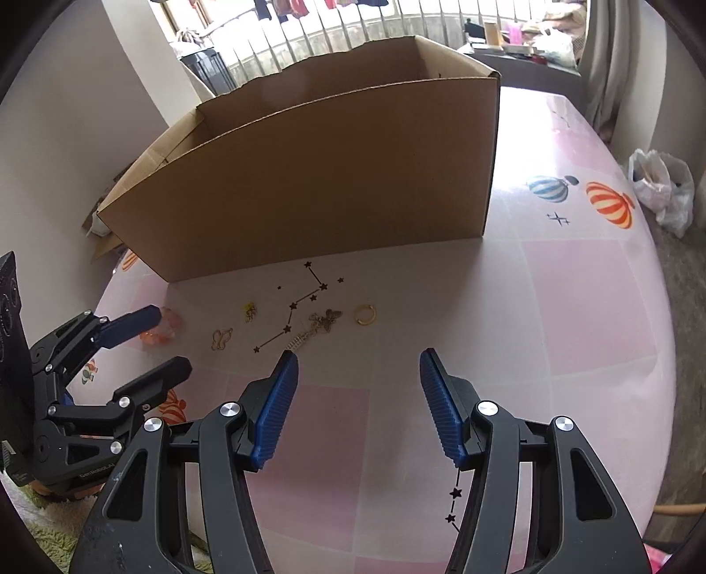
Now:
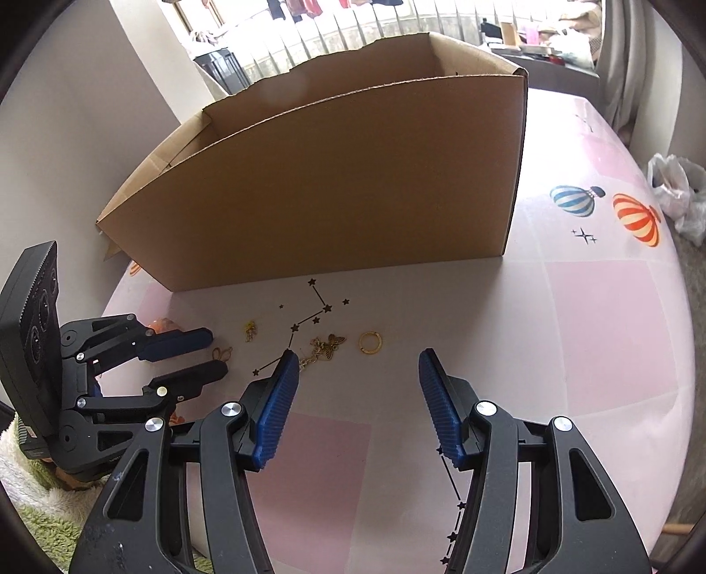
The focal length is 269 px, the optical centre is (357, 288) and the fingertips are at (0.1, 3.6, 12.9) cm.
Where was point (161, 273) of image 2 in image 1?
[159, 264]
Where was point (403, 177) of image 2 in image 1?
[389, 166]
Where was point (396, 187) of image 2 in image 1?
[383, 175]
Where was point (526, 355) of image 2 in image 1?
[507, 322]
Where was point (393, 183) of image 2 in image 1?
[381, 172]
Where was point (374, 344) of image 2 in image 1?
[369, 316]
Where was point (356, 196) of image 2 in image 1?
[348, 183]
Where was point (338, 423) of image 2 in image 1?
[337, 390]
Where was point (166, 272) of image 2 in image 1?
[164, 263]
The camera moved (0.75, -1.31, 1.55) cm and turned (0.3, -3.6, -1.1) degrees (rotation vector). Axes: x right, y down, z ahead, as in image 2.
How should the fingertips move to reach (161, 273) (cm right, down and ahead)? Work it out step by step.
Same point in image 1: (159, 264)
Lens distortion: significant, but it mostly cancels in the depth
Corrected for the turn = (159, 264) rotated by (-0.3, 3.6, 1.1) degrees = (184, 263)
Parallax in x = 184 − 161 = 23 px
Pixels from centre = 184 − 357 = -173 px
Depth = (focal length × move right − pixels from centre × move ahead) / parallax = (269 × 0.75 − (-173) × 1.55) / 23 = (201.75 − (-268.15)) / 23 = 469.9 / 23 = 20.4 cm
Right of the camera ≈ -18.5 cm
Down from the camera ≈ -1.3 cm
From the fingertips = (right, down, depth) − fingertips = (-18.5, -1.3, 20.4) − (0.1, 3.6, 12.9) = (-18.6, -4.9, 7.5) cm
Would the fingertips close on that exact spot? no
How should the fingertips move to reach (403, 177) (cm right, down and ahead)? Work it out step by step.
Same point in image 1: (389, 166)
Lens distortion: too large to triangulate
Depth ≈ 11.0 cm
Right of the camera ≈ 2.0 cm
Down from the camera ≈ -4.9 cm
From the fingertips = (right, down, depth) − fingertips = (2.0, -4.9, 11.0) − (0.1, 3.6, 12.9) = (1.9, -8.5, -1.9) cm
Would the fingertips close on that exact spot? no
